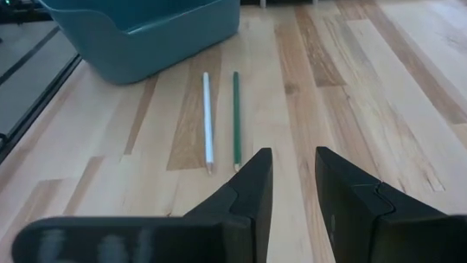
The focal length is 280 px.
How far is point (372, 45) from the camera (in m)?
0.447
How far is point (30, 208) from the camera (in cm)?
26.2
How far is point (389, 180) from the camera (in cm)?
26.7
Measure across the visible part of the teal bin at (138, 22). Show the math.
Real span ≈ 24.1 cm
Edges: (65, 33), (239, 0)
Apparent span = sqrt((239 - 65)^2 + (33 - 0)^2) = 177 px
